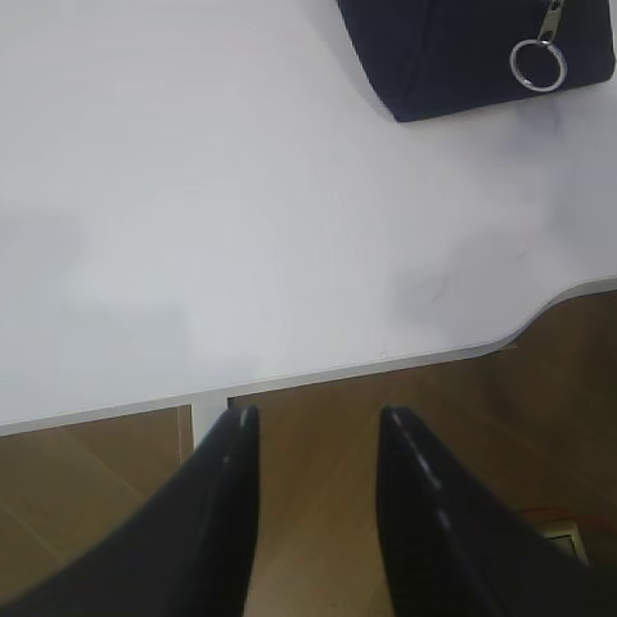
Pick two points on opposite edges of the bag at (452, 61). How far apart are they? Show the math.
True span ~ 14.9 cm
Edges: (361, 61), (615, 61)
Apparent span = 615 - 361 = 254 px
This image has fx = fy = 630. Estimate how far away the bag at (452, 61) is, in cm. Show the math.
Depth = focal length * true span / apparent span = 630 * 14.9 / 254 = 37.0 cm
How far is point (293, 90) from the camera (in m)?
0.414
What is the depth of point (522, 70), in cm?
34.9
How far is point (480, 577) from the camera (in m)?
0.067
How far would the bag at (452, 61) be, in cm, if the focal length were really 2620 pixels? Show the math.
Depth = focal length * true span / apparent span = 2620 * 14.9 / 254 = 153.7 cm
